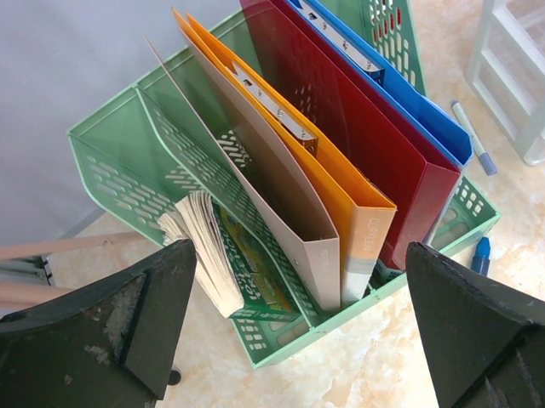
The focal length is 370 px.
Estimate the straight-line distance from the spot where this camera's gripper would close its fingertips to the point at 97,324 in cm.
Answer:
8.3

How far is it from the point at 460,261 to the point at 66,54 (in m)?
0.568

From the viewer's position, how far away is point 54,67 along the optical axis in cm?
48.7

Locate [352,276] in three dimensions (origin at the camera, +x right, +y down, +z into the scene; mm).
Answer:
(72, 64, 322)

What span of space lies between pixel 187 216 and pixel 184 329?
0.842ft

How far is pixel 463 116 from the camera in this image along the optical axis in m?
0.508

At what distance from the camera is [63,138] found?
0.569 metres

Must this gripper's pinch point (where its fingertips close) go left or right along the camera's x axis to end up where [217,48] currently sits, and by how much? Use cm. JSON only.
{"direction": "left", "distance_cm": 5.2}

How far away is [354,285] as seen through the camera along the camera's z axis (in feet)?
1.146

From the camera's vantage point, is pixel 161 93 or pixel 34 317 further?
pixel 161 93

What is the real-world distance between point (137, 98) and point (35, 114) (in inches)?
9.65

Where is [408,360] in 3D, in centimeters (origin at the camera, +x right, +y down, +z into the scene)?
(16.9, 19.5, 44.4)

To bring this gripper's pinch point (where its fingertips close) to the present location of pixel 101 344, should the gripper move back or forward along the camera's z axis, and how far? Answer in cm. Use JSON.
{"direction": "back", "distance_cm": 6.6}

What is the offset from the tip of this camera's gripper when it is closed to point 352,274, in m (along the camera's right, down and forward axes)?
(0.061, 0.043, 0.170)

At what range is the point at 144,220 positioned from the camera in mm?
393

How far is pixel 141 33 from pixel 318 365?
0.504m

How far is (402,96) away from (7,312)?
16.13 inches

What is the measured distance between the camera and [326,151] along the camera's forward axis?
0.233 meters

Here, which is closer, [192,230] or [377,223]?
[377,223]

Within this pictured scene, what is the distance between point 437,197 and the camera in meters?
0.223

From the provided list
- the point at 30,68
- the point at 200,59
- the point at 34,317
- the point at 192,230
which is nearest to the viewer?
the point at 34,317

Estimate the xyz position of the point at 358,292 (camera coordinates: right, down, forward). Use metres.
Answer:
(0.089, 0.092, 0.377)

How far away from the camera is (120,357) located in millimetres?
92

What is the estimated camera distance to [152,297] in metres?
0.109

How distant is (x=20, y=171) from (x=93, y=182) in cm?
30.9

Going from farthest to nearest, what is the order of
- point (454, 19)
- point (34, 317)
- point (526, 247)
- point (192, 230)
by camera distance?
point (454, 19) → point (526, 247) → point (192, 230) → point (34, 317)

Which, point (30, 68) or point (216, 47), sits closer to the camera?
point (216, 47)
